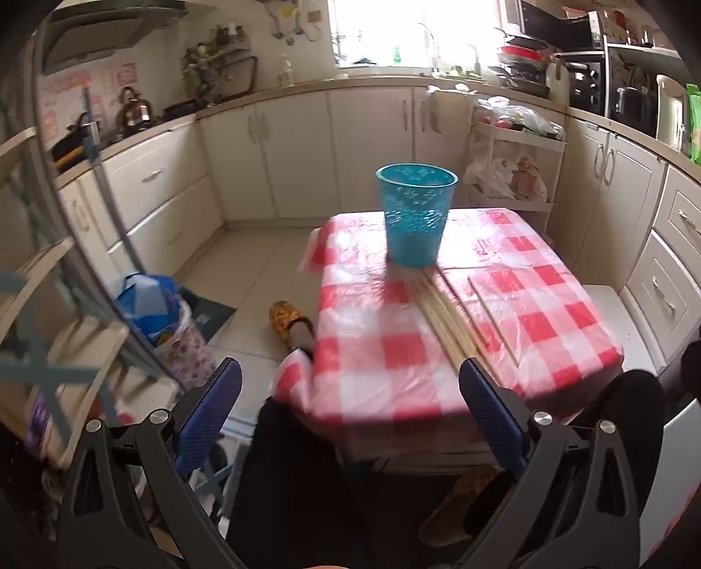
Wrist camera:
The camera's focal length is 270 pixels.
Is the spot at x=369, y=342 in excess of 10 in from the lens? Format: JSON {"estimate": true}
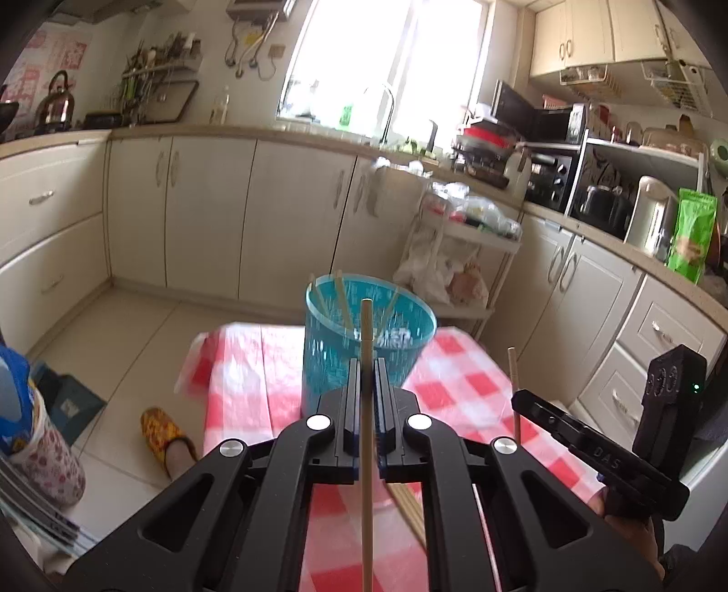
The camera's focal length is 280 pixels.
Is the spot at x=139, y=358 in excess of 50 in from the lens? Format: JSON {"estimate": false}
